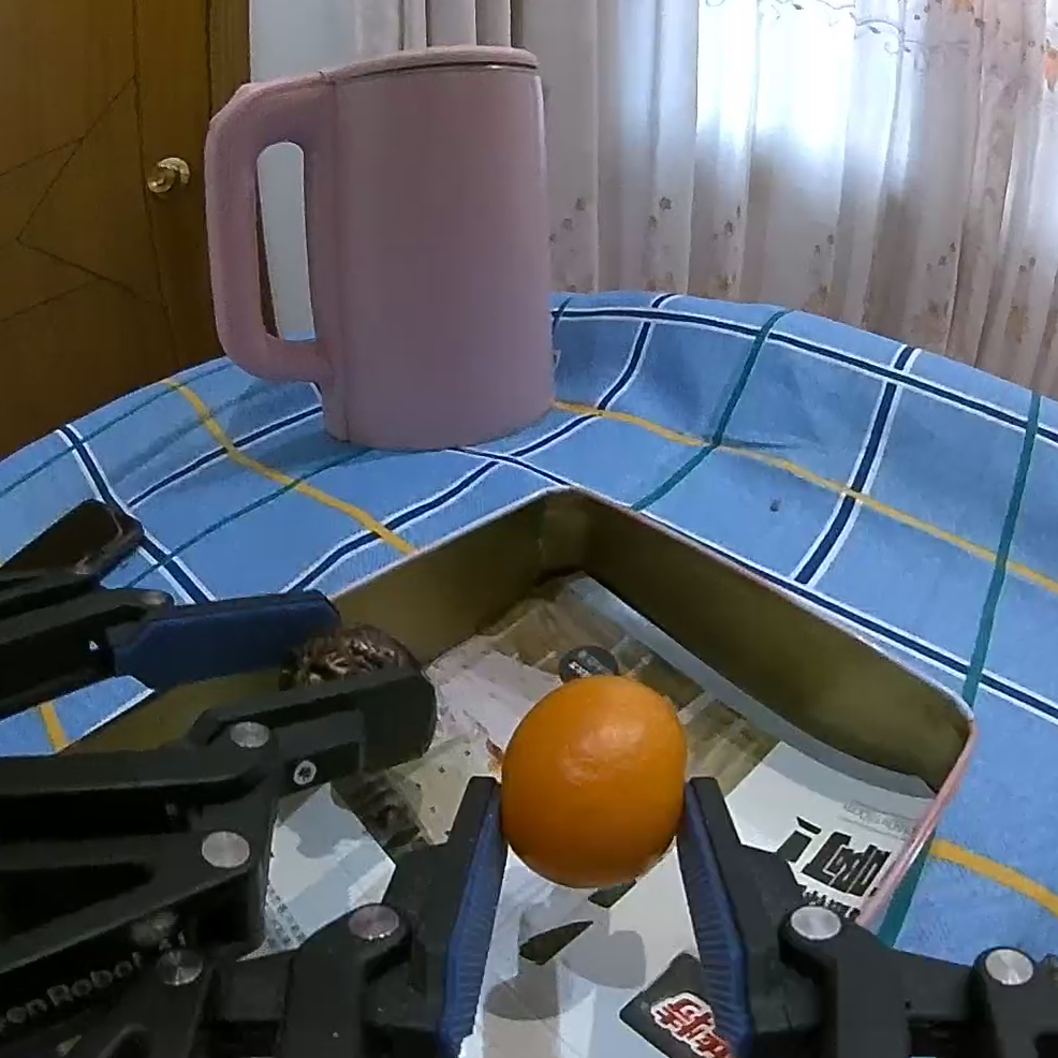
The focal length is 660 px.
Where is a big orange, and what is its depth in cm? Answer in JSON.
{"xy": [593, 766], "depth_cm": 10.7}
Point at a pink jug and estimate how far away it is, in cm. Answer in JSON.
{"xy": [427, 209], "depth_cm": 26.2}
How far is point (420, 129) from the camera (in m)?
0.234
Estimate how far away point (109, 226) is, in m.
0.620
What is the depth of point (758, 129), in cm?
85.4
